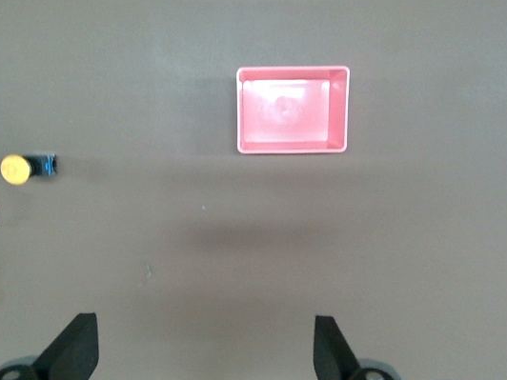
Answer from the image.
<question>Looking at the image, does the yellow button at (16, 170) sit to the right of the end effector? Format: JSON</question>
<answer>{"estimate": false}</answer>
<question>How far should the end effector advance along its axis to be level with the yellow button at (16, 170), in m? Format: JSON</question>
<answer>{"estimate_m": 0.333}</answer>
